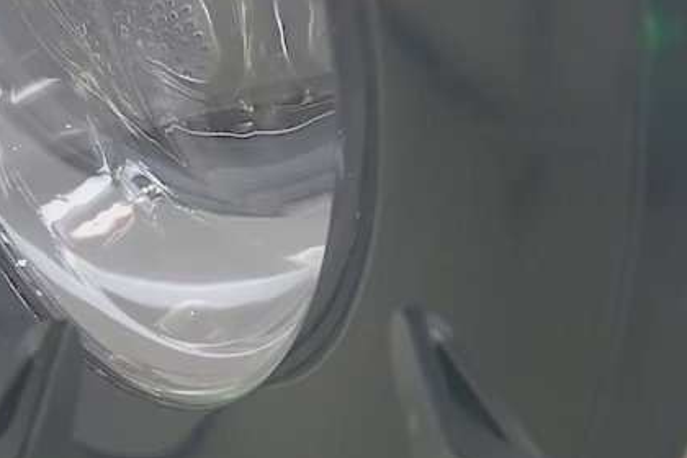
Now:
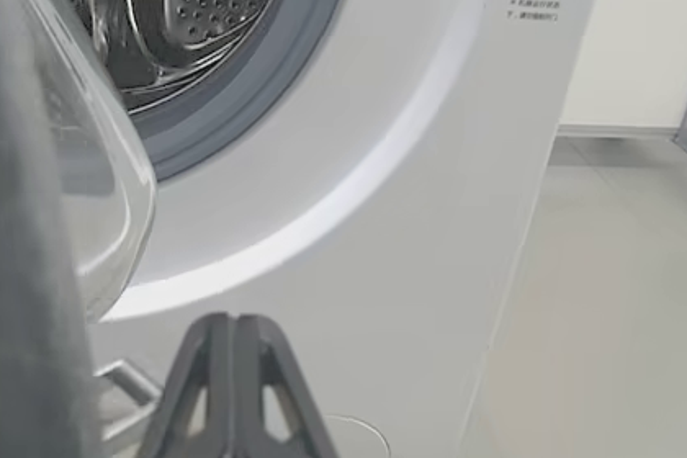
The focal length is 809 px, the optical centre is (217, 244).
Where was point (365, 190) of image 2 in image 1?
hidden
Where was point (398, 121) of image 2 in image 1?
hidden
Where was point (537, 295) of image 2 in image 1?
out of view
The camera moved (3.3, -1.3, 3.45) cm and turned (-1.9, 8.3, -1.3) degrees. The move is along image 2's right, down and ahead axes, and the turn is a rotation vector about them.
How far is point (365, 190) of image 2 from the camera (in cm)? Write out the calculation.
Same point in image 1: hidden, so can't triangulate
Estimated depth ~ 49.5 cm
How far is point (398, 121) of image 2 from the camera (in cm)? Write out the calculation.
Same point in image 1: hidden, so can't triangulate
Estimated depth ~ 48.3 cm
